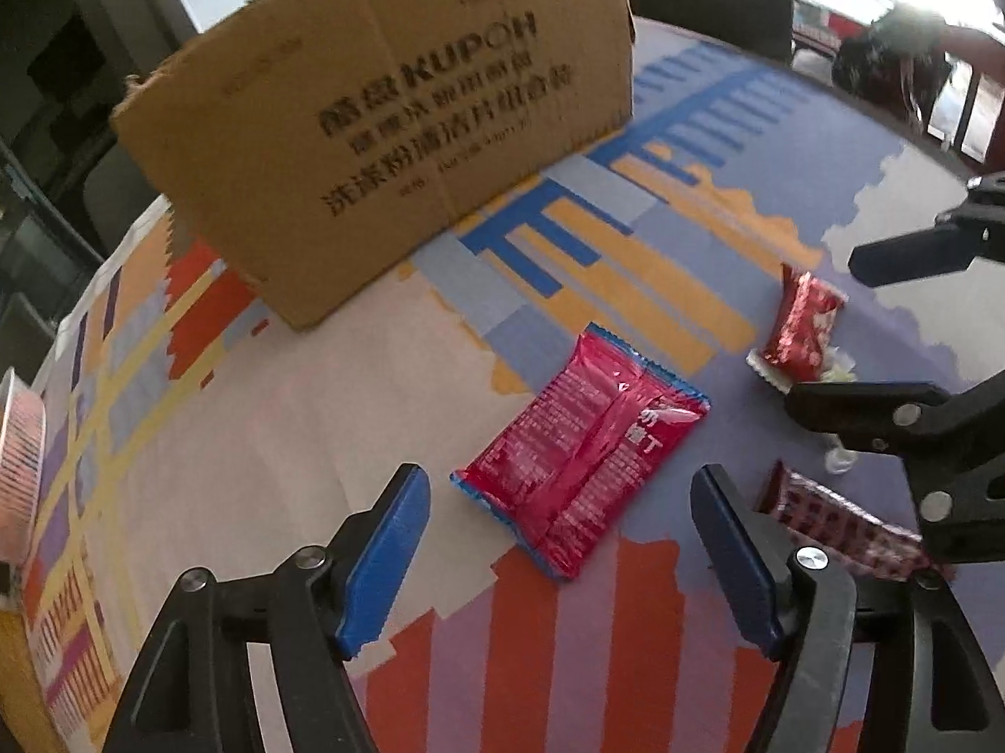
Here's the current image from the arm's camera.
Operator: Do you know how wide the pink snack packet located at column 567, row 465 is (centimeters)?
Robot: 4.7 centimeters
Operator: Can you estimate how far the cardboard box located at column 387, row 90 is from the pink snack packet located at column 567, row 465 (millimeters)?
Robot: 157 millimeters
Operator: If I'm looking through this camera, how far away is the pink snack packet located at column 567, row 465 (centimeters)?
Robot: 13.9 centimeters
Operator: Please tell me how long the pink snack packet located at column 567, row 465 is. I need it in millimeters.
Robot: 77 millimeters
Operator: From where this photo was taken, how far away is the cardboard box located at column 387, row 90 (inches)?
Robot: 5.6 inches
